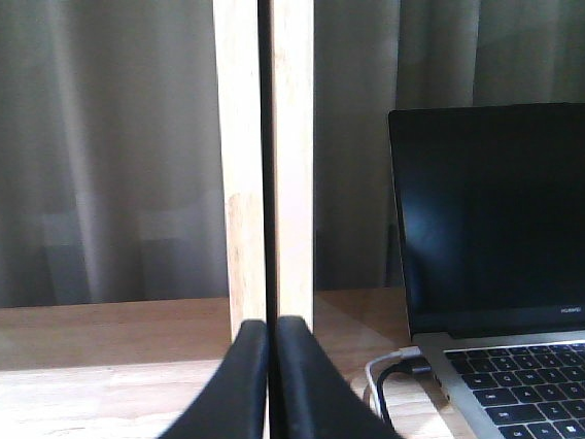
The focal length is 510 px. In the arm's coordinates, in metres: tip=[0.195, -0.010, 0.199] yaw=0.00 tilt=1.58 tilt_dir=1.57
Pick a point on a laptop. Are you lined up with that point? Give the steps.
Laptop: at (510, 268)
Going straight down, the gripper lands: below the image
Offset right in the image ≈ 0.218 m
Offset up in the image ≈ 0.319 m
Image right, in the arm's axes = (cos(yaw), sin(yaw)) = (cos(0.00), sin(0.00)) = (1.000, 0.000)
Image up, in the arm's axes = (-sin(yaw), cos(yaw)) = (0.000, 1.000)
Move = offset right * image right + offset up * image up = 0.218 * (1.000, 0.000) + 0.319 * (0.000, 1.000) = (0.218, 0.319) m
Target = tip + move = (0.195, -0.010) + (0.218, 0.319) = (0.413, 0.309) m
Length of the move = sqrt(0.218^2 + 0.319^2) = 0.386 m
Lined up (within 0.02 m)? 0.386 >= 0.02, so no
